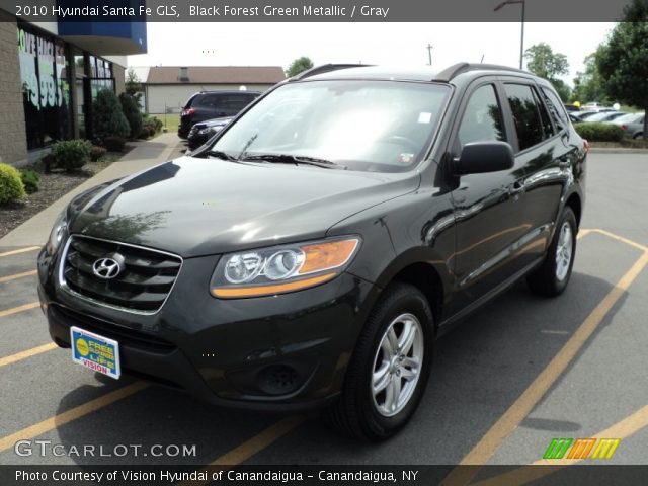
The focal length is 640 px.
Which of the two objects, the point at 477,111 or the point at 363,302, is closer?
the point at 363,302

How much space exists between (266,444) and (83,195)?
5.59ft

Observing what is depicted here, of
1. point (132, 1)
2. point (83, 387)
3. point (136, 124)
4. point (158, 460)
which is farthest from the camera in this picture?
point (136, 124)

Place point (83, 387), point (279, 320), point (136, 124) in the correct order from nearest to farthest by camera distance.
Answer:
point (279, 320)
point (83, 387)
point (136, 124)

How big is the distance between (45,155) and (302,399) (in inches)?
563

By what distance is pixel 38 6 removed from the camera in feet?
50.4

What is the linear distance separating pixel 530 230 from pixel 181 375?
2928 millimetres

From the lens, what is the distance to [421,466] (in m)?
3.03

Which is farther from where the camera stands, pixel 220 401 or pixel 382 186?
pixel 382 186

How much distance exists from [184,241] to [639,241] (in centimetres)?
699

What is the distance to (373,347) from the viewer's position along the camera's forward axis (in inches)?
113

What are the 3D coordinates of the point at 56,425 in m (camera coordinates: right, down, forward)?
(-1.39, 0.95, 3.34)

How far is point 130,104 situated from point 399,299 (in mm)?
22867

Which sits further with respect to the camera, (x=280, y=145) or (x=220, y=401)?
(x=280, y=145)

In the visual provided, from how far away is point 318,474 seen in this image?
295 centimetres

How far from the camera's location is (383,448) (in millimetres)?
3156

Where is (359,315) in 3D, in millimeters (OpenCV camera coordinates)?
(155, 312, 2768)

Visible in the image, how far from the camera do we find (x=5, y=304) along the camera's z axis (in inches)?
207

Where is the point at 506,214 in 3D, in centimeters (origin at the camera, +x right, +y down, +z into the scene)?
(118, -19, 414)

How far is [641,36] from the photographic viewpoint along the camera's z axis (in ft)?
81.0

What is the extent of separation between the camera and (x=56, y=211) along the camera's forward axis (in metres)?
9.52

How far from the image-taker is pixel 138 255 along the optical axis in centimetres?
279

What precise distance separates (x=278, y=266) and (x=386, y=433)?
107cm
